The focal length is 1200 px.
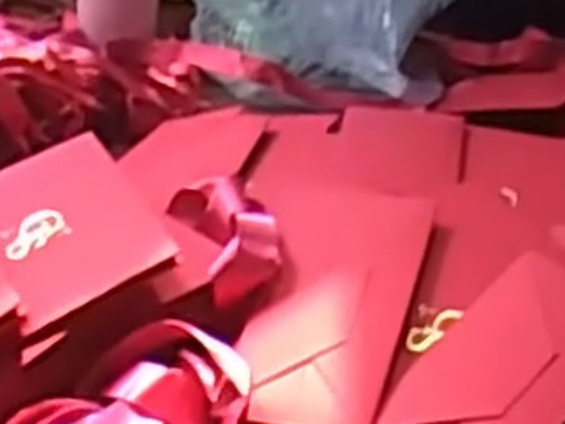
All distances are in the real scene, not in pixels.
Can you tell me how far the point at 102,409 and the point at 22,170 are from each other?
167mm

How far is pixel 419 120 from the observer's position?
0.721m

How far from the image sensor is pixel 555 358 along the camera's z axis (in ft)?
1.712

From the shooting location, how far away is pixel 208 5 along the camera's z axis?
1054 mm

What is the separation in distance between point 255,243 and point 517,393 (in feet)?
0.462

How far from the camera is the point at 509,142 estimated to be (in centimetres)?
71.3

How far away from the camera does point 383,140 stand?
710mm

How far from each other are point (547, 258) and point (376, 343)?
100 mm

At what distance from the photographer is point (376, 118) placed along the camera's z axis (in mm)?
728

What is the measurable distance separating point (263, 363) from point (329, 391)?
0.114 feet

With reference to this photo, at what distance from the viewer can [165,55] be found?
3.271 ft

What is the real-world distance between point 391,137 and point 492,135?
0.062m

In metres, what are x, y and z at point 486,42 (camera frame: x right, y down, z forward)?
(0.190, -0.158, 1.121)

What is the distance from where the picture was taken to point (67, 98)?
828 mm

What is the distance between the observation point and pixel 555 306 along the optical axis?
1.781 ft

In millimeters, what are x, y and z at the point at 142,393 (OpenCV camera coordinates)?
(-61, 79, 520)

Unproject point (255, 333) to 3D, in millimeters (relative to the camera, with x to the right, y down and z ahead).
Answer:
(-13, 56, 548)
